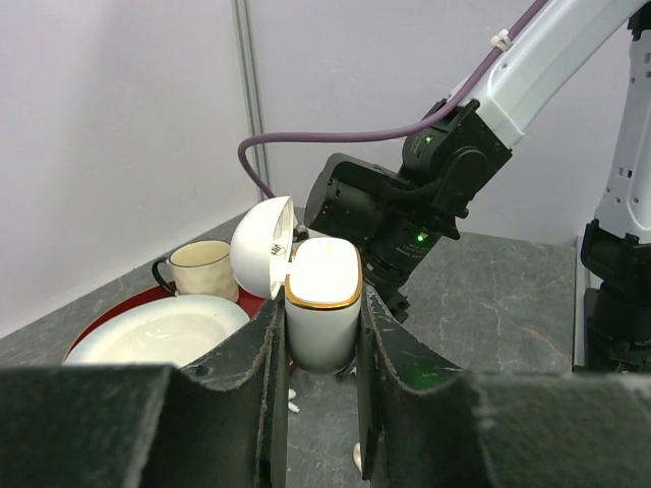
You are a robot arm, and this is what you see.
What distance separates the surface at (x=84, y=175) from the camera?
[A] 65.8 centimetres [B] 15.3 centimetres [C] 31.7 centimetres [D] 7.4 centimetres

A

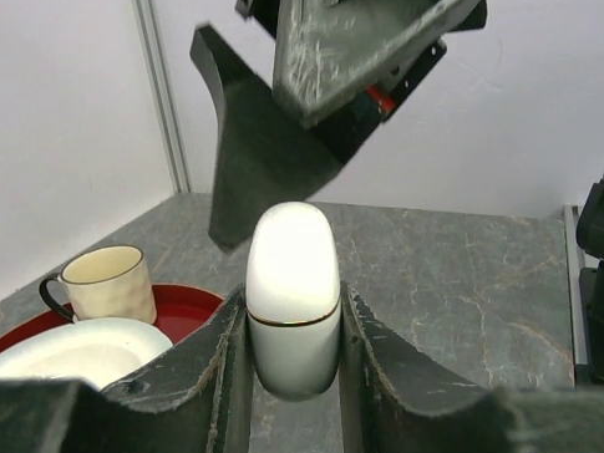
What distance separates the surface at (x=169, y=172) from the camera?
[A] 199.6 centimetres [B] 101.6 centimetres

B

